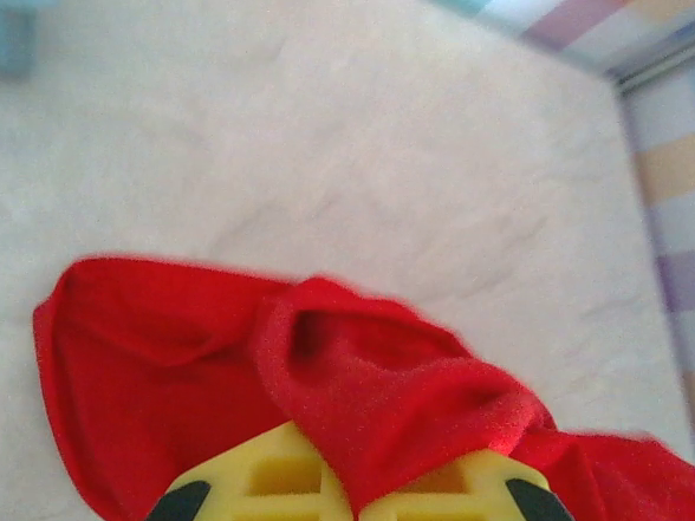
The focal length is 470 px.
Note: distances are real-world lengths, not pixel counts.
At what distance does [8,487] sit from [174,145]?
221mm

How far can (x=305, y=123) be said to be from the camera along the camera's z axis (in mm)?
388

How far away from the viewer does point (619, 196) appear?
64.3cm

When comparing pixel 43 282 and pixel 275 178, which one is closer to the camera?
pixel 43 282

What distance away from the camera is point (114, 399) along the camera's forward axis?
0.842 ft

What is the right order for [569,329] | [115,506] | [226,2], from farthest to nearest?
[569,329] > [226,2] > [115,506]

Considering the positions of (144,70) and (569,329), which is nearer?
(144,70)

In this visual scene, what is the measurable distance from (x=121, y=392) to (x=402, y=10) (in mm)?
448

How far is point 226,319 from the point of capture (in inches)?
11.05

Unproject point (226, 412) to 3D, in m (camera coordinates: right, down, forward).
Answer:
(-0.071, 0.090, 0.274)

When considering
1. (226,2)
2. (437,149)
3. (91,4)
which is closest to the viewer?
(91,4)

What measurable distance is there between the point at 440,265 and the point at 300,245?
14.4cm

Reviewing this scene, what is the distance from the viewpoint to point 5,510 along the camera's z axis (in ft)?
0.778

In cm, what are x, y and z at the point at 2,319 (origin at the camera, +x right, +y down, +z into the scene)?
(-18.8, 3.2, 25.3)

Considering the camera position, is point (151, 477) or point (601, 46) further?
point (601, 46)

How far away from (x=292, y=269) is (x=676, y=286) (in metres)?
0.644

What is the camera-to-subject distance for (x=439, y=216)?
17.55 inches

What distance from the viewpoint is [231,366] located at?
0.926 ft

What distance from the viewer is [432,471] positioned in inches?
2.80

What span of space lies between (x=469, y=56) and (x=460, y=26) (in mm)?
38

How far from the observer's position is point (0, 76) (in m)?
0.277

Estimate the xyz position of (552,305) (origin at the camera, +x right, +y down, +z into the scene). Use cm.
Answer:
(22.6, 5.0, 50.8)

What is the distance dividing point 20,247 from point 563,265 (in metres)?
0.515
